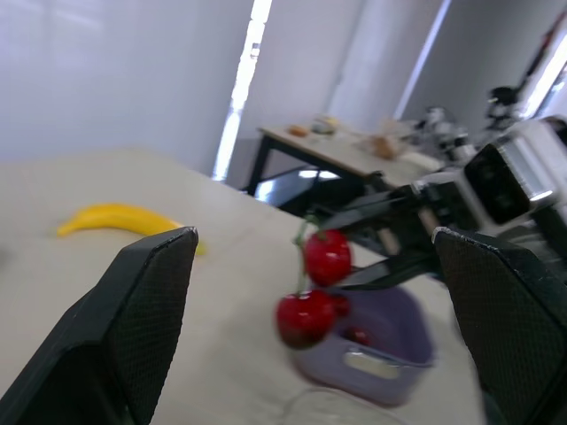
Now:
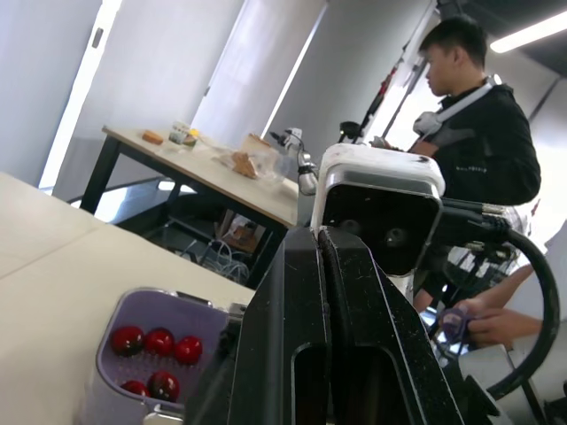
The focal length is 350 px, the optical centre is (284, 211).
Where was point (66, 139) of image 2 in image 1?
[232, 140]
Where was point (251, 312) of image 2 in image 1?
on the gripper
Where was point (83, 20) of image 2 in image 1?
[239, 38]
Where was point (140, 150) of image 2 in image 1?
[288, 144]
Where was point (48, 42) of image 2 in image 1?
[216, 64]
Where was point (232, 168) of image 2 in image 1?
[371, 152]
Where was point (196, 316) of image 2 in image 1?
hidden
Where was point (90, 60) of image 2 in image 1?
[246, 70]
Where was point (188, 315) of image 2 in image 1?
hidden
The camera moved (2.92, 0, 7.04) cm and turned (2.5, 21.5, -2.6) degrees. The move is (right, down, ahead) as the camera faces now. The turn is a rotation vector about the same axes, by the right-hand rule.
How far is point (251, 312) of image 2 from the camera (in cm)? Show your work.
Match in image 1: it moves with the camera, so can't triangulate
Estimated depth: about 6.6 cm
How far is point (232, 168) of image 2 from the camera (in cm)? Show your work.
Match in image 1: (371, 152)
Lens distortion: small
With the camera's turn undone = (371, 152) rotated by (-2.5, -21.5, 2.6) degrees = (240, 170)
Disparity in x = 240 - 232 = 8 px, too small to triangulate
Estimated depth: about 157.1 cm
